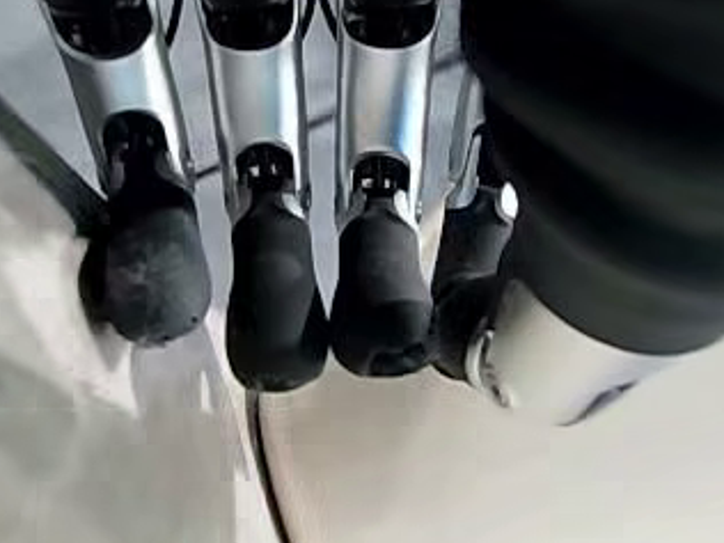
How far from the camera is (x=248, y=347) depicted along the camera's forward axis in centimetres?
13.3

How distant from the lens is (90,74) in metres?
0.128

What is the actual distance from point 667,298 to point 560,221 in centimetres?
1.3

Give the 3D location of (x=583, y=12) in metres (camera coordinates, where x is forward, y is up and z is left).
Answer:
(0.057, 0.021, -0.017)

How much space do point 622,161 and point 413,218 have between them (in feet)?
0.288

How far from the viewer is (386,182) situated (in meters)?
0.148

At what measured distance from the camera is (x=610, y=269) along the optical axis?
2.98 inches

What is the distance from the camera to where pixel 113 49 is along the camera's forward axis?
4.92 inches

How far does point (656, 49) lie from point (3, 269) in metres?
0.080

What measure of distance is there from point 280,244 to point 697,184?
0.096m

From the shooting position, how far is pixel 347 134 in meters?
0.147

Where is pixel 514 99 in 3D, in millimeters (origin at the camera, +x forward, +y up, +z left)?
(69, 16, -15)

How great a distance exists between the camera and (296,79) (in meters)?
0.139

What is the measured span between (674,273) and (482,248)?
68 millimetres

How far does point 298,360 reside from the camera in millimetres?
136

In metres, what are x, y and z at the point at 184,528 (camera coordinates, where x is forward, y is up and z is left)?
(0.118, -0.042, 0.029)

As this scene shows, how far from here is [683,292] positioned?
0.072m
